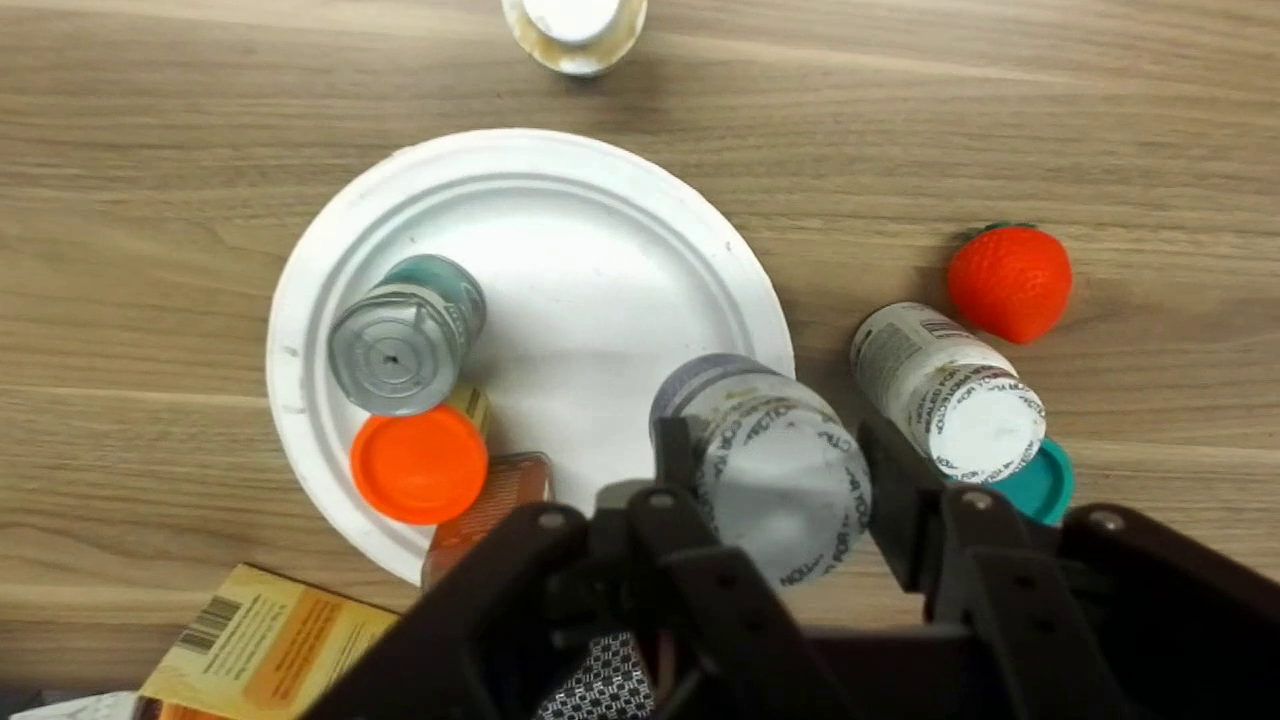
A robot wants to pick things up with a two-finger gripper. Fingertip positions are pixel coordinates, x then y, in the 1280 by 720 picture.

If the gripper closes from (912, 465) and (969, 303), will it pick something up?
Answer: Yes

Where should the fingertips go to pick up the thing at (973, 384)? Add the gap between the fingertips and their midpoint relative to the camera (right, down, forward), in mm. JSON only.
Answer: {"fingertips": [[891, 444], [1014, 327]], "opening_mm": 61, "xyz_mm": [115, 9, 274]}

